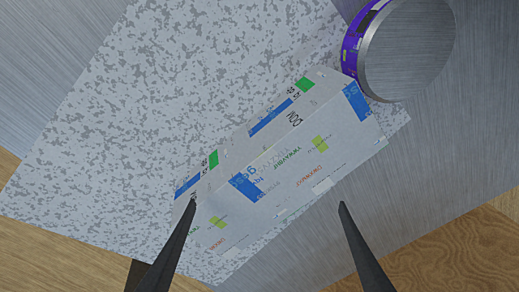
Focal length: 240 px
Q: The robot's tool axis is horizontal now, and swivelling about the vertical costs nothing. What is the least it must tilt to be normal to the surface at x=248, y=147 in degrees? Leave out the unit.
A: 0
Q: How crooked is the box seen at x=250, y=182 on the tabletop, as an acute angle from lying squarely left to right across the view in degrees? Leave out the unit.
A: 38
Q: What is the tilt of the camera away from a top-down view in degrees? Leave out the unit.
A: 32
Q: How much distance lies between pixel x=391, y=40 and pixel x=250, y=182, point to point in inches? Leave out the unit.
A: 5.9
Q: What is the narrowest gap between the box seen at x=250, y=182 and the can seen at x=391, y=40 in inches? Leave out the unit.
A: 0.4
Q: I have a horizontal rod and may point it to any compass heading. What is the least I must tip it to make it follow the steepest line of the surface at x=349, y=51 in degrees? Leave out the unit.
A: 90
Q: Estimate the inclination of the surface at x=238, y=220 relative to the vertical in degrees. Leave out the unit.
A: 90
